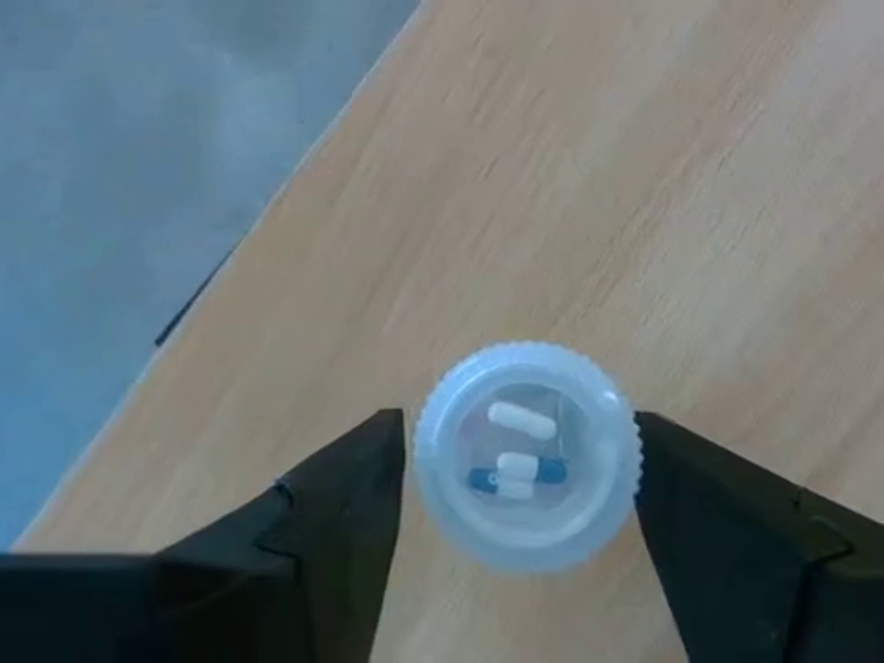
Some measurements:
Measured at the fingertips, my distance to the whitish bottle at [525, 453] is 3 centimetres.
